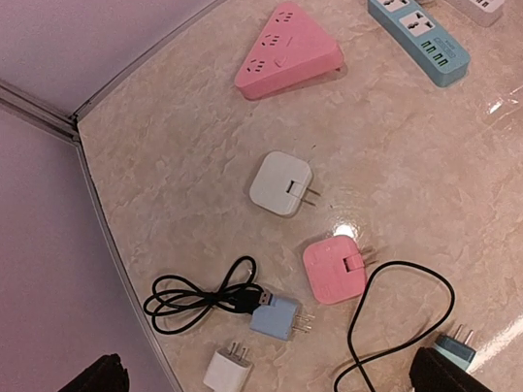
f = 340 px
Say whether the white charger at (284,176) appears up or down from the pink charger at (334,260) in the image.
up
Could the fingertips reach the pink power strip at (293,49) only by traveling more than 20 centimetres in a straight line? Reply YES or NO.
YES
As pictured, is the pink charger at (334,260) to the left or the right of the gripper fingers?
right
Which horizontal direction in the frame should the gripper slide to get away from the white charger at (284,176)?
left
